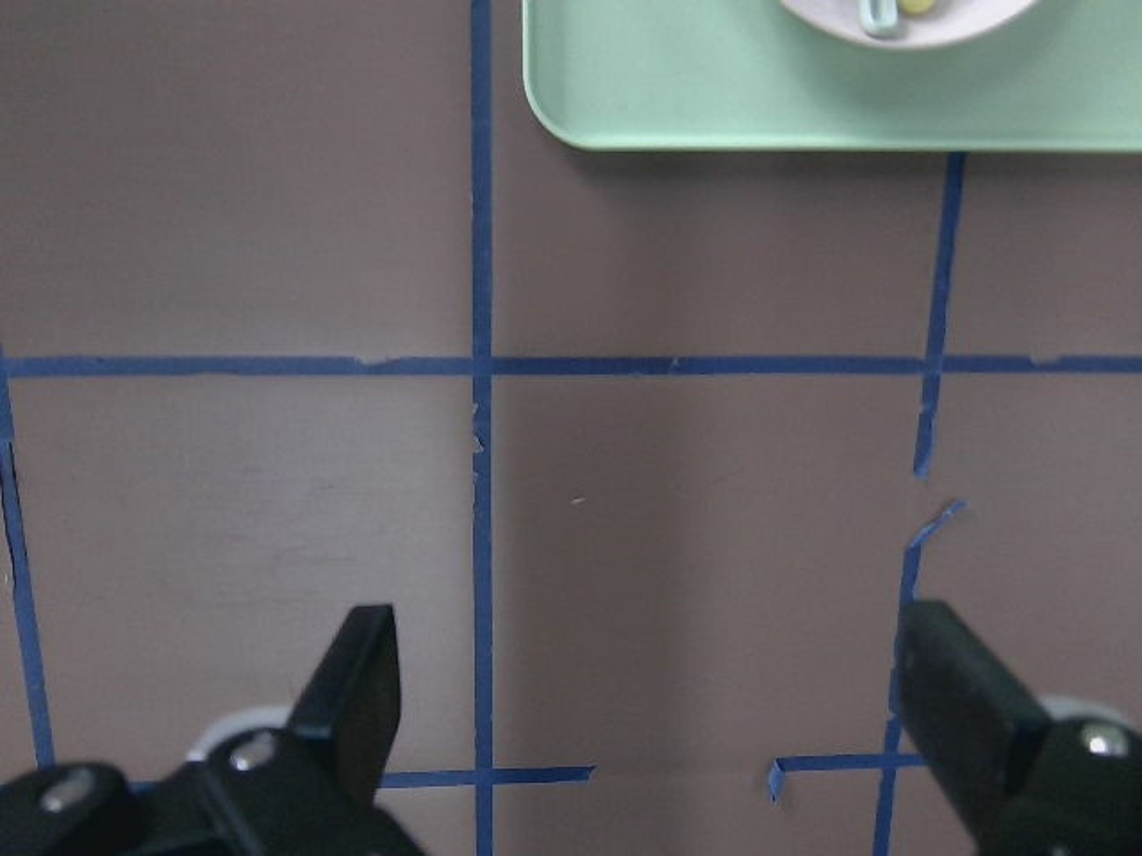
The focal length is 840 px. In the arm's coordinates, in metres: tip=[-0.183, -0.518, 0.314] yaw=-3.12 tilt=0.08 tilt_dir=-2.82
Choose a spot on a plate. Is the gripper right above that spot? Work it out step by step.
Plate: at (937, 34)
Spot straight below the gripper: (580, 400)
Offset right in the image ≈ 0.168 m
Offset up in the image ≈ 0.172 m
Image right, in the arm's axes = (cos(yaw), sin(yaw)) = (cos(-3.12), sin(-3.12)) = (-1.000, -0.022)
Image up, in the arm's axes = (-sin(yaw), cos(yaw)) = (0.022, -1.000)
Move = offset right × image right + offset up × image up = 0.168 × (-1.000, -0.022) + 0.172 × (0.022, -1.000) = (-0.164, -0.176) m
Goal = tip + move = (-0.183, -0.518) + (-0.164, -0.176) = (-0.347, -0.694) m
Distance to move = √((-0.164)² + (-0.176)²) = 0.241 m
Lined up (within 0.02 m)? 0.241 ≥ 0.02, so no
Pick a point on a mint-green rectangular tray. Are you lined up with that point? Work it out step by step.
Mint-green rectangular tray: at (620, 72)
Spot straight below the gripper: (580, 400)
Offset right in the image ≈ 0.021 m
Offset up in the image ≈ 0.161 m
Image right, in the arm's axes = (cos(yaw), sin(yaw)) = (cos(-3.12), sin(-3.12)) = (-1.000, -0.022)
Image up, in the arm's axes = (-sin(yaw), cos(yaw)) = (0.022, -1.000)
Move = offset right × image right + offset up × image up = 0.021 × (-1.000, -0.022) + 0.161 × (0.022, -1.000) = (-0.017, -0.161) m
Goal = tip + move = (-0.183, -0.518) + (-0.017, -0.161) = (-0.200, -0.679) m
Distance to move = √((-0.017)² + (-0.161)²) = 0.162 m
Lined up (within 0.02 m)? 0.162 ≥ 0.02, so no
